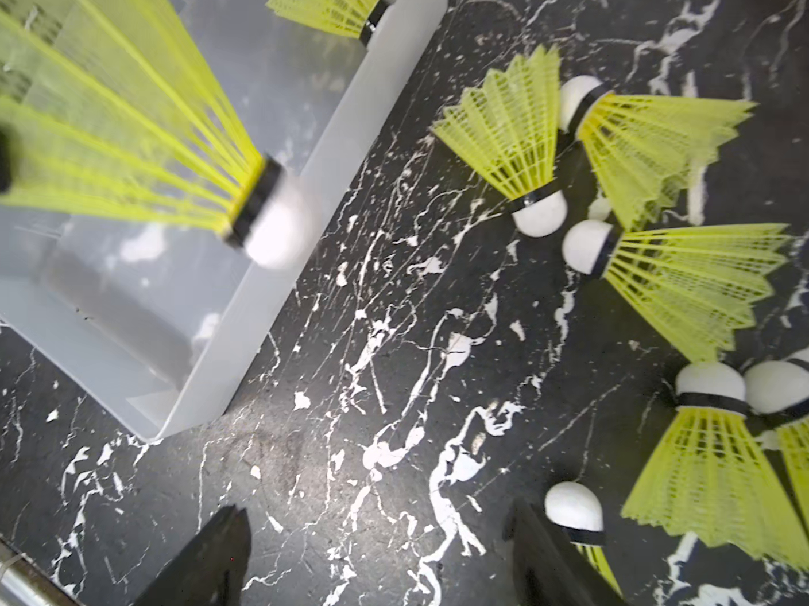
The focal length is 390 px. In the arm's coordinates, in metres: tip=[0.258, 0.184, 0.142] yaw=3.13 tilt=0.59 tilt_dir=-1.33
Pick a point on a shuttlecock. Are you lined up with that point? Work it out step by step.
Shuttlecock: at (688, 277)
Spot straight below the gripper: (419, 422)
Error right in the picture ≈ 0.120 m
Error up in the picture ≈ 0.070 m
Picture right, in the arm's axes = (cos(yaw), sin(yaw)) = (cos(3.13), sin(3.13)) = (-1.000, 0.012)
Picture up, in the arm's axes = (-sin(yaw), cos(yaw)) = (-0.012, -1.000)
Move = error right · picture right + error up · picture up = 0.120 · (-1.000, 0.012) + 0.070 · (-0.012, -1.000) = (-0.121, -0.069) m
Goal = tip + move = (0.258, 0.184) + (-0.121, -0.069) = (0.137, 0.115) m
Length of the move = √((-0.121)² + (-0.069)²) = 0.139 m
Lined up (within 0.02 m)? 0.139 ≥ 0.02, so no
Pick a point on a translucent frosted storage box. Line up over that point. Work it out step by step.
Translucent frosted storage box: at (140, 303)
Spot straight below the gripper: (419, 422)
Error right in the picture ≈ -0.188 m
Error up in the picture ≈ 0.067 m
Picture right, in the arm's axes = (cos(yaw), sin(yaw)) = (cos(3.13), sin(3.13)) = (-1.000, 0.012)
Picture up, in the arm's axes = (-sin(yaw), cos(yaw)) = (-0.012, -1.000)
Move = error right · picture right + error up · picture up = -0.188 · (-1.000, 0.012) + 0.067 · (-0.012, -1.000) = (0.187, -0.069) m
Goal = tip + move = (0.258, 0.184) + (0.187, -0.069) = (0.445, 0.115) m
Length of the move = √(0.187² + (-0.069)²) = 0.199 m
Lined up before the move (within 0.02 m)? 0.199 ≥ 0.02, so no
